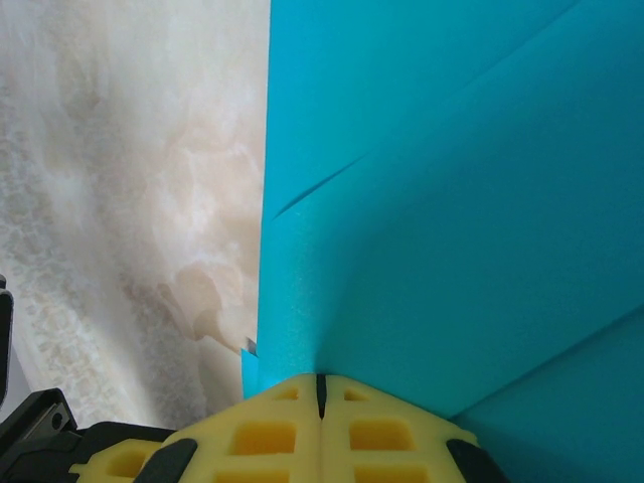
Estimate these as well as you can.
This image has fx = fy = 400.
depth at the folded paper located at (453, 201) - 59 mm
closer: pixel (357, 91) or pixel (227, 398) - pixel (357, 91)
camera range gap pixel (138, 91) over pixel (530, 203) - 59 mm
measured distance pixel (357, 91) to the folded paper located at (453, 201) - 24 mm
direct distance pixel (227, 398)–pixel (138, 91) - 100 mm
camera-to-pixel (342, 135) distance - 68 mm
